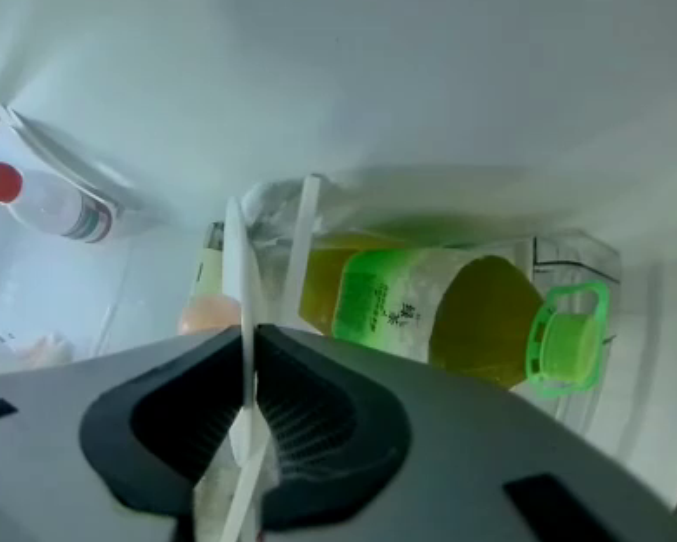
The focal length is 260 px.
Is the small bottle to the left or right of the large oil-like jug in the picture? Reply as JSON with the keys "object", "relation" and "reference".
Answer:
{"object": "small bottle", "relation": "left of", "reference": "large jug"}
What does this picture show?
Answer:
A gripper with black, ribbed fingers holds a thin white object in front of a pale surface, with a large jug of yellowish liquid and a small bottle nearby.
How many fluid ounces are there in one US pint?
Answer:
16 fluid ounces
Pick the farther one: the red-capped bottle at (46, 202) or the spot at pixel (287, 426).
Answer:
red-capped bottle at (46, 202)
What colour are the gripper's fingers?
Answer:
Black
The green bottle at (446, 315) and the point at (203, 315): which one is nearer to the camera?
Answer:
point at (203, 315)
